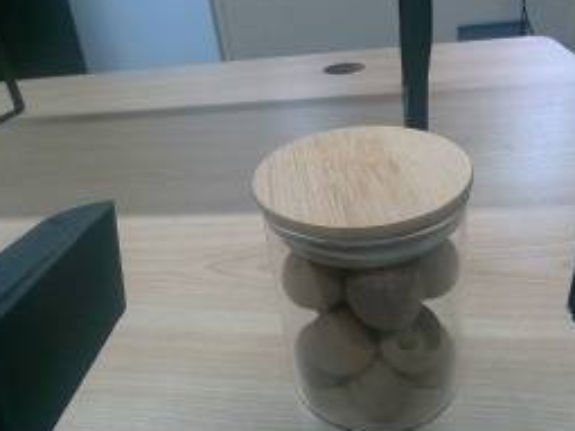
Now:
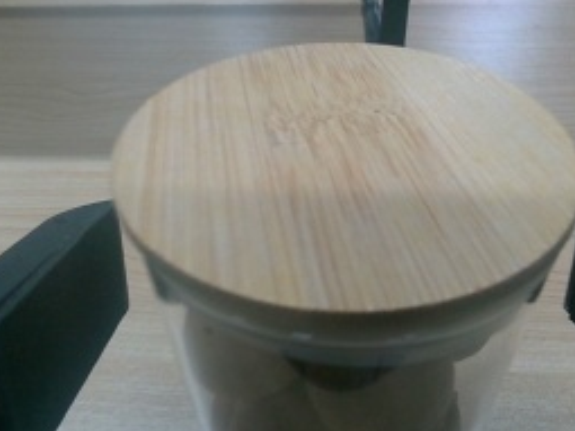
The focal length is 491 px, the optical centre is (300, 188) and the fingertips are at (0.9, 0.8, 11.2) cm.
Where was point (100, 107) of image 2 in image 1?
[203, 180]
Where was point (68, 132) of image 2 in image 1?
[178, 195]
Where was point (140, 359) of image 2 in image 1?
[242, 333]
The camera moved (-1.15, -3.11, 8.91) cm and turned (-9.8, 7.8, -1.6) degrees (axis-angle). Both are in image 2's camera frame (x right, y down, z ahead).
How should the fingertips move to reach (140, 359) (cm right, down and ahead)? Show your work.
In image 1: (242, 333)
Lens distortion: small
Without the rotation = (242, 333) rotated by (9.8, -7.8, 1.6) degrees = (173, 245)
Parallax in y = 245 - 359 = -114 px
Pixels from centre = 245 - 188 = 57 px
Depth = (focal length · move down - pixels from centre · move ahead) / parallax = (491 · (-3.11) - 57 · 8.91) / (-114) = (-1527.01 - 507.87) / (-114) = -2034.88 / (-114) = 17.8 cm
Right of the camera = (x - centre x) · depth / focal length = (140 - 300) · 17.8 / 491 = -5.8 cm
Down from the camera = (y - centre y) · depth / focal length = (359 - 188) · 17.8 / 491 = 6.2 cm
Offset = (right, down, depth) - fingertips = (-5.8, 6.2, 17.8) - (0.9, 0.8, 11.2) = (-6.7, 5.4, 6.6) cm
Would the fingertips close on that exact spot? no
